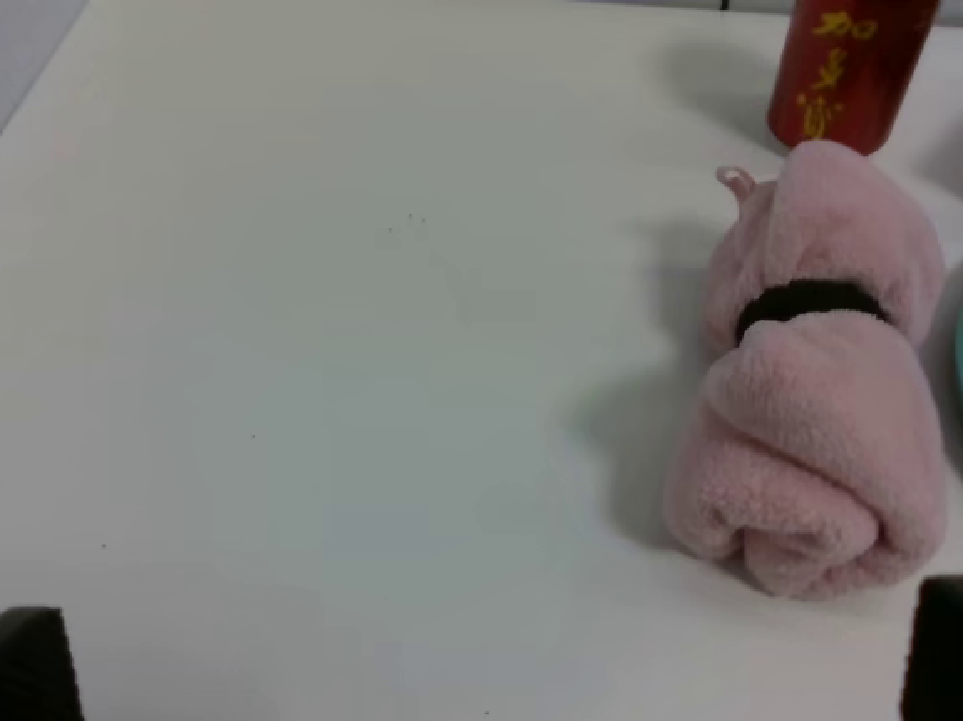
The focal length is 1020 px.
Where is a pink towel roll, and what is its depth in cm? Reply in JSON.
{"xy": [816, 387], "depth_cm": 33.0}
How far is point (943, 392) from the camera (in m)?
0.448
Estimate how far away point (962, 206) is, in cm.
52.2
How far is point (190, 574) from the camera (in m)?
0.398
